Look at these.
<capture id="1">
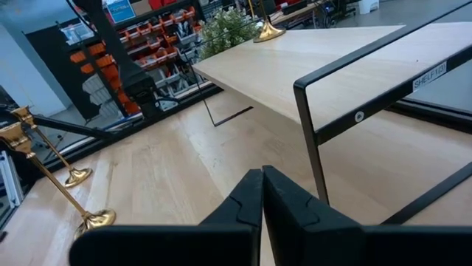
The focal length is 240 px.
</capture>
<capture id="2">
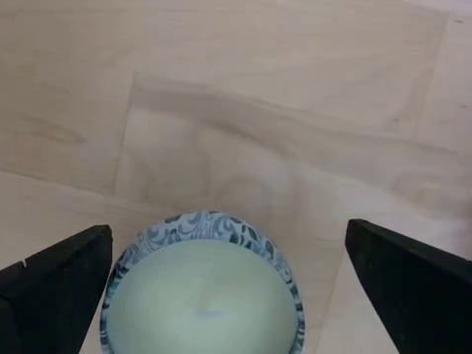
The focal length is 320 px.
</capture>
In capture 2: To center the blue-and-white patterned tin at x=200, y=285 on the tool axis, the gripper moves 10 millimetres left and 7 millimetres down.
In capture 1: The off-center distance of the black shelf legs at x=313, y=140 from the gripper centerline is 34 millimetres right.
